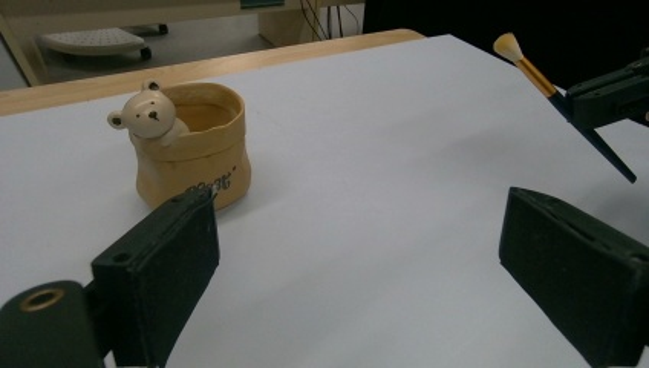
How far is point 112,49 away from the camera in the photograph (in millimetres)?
1540

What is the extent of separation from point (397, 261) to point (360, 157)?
12.1 cm

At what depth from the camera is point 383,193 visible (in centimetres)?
29.4

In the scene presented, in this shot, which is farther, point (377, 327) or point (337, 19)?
point (337, 19)

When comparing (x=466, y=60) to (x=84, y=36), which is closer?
(x=466, y=60)

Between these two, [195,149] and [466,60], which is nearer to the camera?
[195,149]

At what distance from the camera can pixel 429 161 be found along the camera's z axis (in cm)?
33.6

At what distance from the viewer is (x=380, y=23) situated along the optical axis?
1450mm

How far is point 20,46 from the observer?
1077 millimetres

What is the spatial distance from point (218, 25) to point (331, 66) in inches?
76.71

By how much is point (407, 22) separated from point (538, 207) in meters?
1.585

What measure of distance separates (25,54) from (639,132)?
1599mm

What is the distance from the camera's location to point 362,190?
0.966 feet

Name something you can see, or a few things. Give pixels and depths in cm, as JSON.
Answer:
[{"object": "cup", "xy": [192, 157], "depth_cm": 21.3}, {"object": "brush", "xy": [551, 88], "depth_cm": 21.4}]

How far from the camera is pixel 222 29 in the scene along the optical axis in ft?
6.718

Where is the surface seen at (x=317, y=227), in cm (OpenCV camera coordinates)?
(-0.4, 3.5, 25.9)

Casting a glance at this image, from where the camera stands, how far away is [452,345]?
0.202 meters

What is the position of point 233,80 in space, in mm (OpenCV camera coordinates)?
(-113, -129, 416)
